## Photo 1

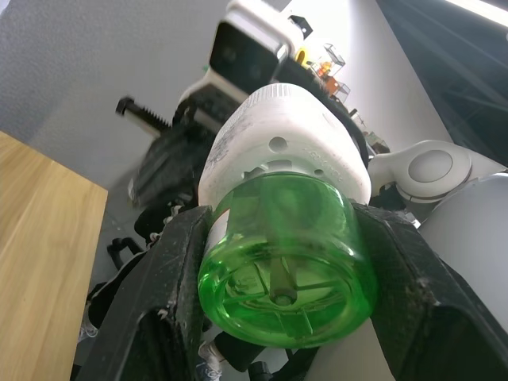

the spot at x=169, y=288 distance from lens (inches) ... 2.4
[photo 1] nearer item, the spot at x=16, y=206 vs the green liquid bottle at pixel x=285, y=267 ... green liquid bottle at pixel x=285, y=267
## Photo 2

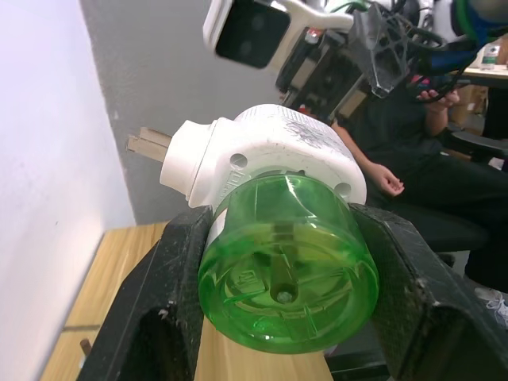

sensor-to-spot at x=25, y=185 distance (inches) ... 13.7
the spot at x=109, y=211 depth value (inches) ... 23.6
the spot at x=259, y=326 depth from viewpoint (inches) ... 3.1
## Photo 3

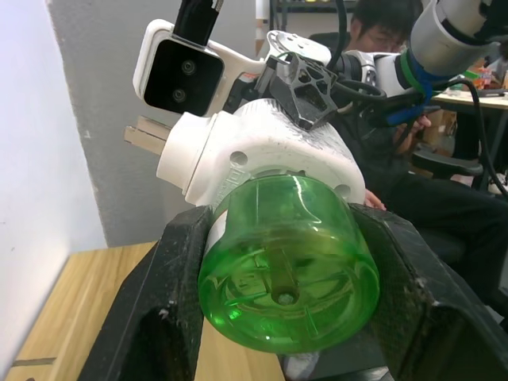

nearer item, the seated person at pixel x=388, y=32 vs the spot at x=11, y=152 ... spot at x=11, y=152
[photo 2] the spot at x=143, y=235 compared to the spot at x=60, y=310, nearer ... spot at x=60, y=310
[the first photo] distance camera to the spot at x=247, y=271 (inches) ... 2.8
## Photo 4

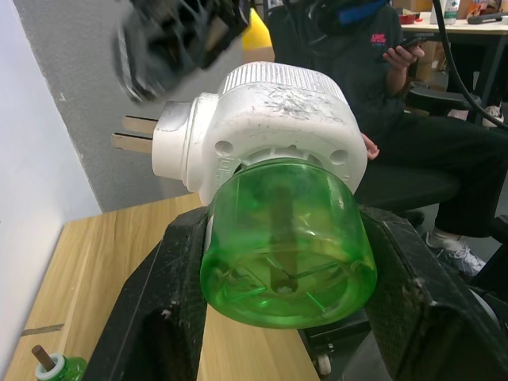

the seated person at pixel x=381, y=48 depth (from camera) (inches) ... 34.9
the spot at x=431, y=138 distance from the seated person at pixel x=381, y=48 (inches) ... 11.6
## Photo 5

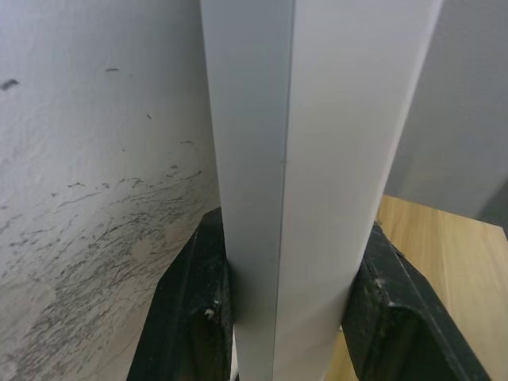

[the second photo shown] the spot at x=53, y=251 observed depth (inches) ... 15.2
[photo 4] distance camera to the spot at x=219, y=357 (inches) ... 12.1
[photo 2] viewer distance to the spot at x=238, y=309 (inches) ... 3.0
